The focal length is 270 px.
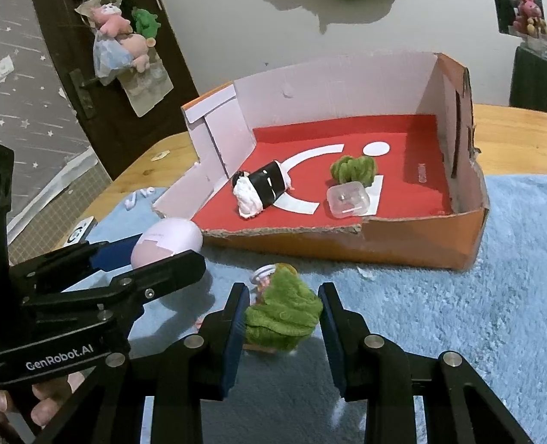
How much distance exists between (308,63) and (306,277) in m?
0.257

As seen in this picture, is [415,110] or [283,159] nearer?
[415,110]

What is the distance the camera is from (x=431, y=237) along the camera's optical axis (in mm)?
130

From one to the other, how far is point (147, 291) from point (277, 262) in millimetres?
114

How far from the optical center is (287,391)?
0.131 meters

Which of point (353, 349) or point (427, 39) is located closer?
point (353, 349)

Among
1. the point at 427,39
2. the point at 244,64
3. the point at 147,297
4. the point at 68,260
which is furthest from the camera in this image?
the point at 244,64

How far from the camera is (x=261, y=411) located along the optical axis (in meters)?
0.125

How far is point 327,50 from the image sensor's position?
1.086 m

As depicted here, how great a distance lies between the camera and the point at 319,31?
1028mm

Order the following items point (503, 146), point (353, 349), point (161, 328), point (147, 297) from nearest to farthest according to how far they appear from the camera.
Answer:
1. point (353, 349)
2. point (147, 297)
3. point (161, 328)
4. point (503, 146)

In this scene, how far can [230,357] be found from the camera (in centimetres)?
7.5

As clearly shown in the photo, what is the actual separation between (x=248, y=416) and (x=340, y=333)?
97 millimetres

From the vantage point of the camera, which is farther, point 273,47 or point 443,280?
point 273,47

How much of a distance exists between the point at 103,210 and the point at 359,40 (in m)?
1.235

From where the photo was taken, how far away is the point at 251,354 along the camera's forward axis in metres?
0.157

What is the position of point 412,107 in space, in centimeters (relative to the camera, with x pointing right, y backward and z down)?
(16.4, -26.2, -13.6)

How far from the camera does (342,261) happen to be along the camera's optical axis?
0.186 metres

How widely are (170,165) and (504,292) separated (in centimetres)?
53.4

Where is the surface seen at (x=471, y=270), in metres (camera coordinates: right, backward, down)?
(0.133, -0.140, 0.033)

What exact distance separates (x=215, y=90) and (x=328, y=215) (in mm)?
222

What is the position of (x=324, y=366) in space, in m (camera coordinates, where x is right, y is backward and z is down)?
(0.029, -0.136, 0.084)

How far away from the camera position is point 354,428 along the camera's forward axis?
4.03 inches
